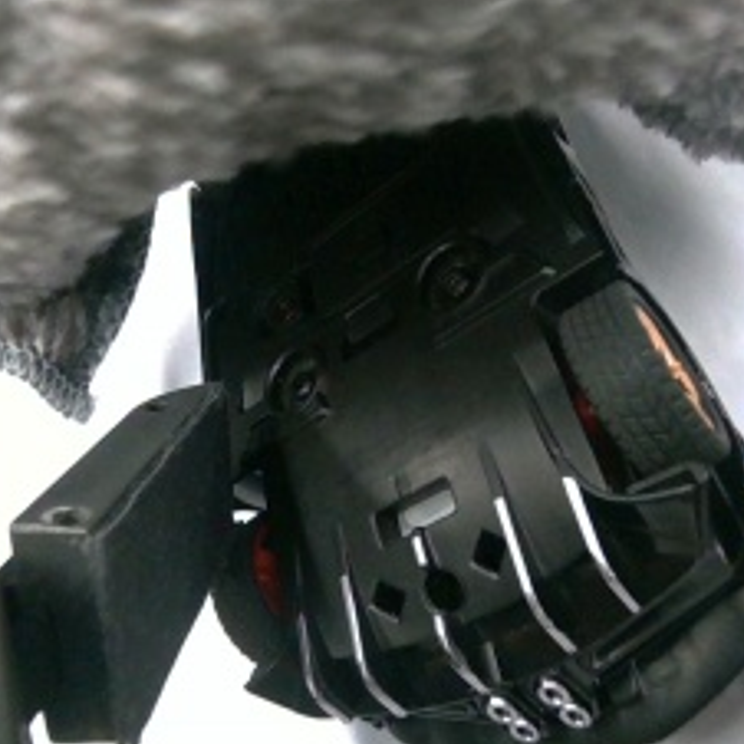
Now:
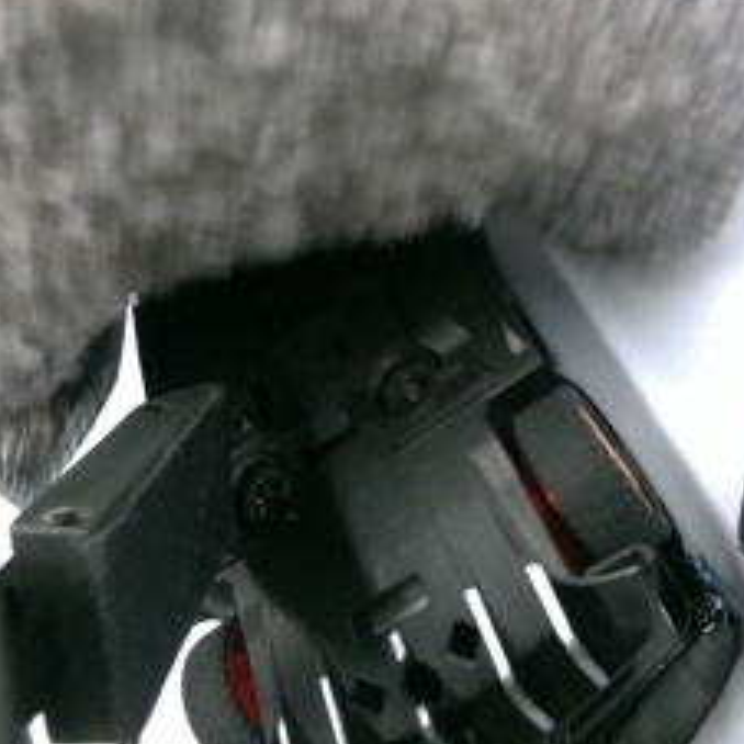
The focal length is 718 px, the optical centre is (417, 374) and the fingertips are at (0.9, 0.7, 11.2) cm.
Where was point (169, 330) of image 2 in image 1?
[217, 213]
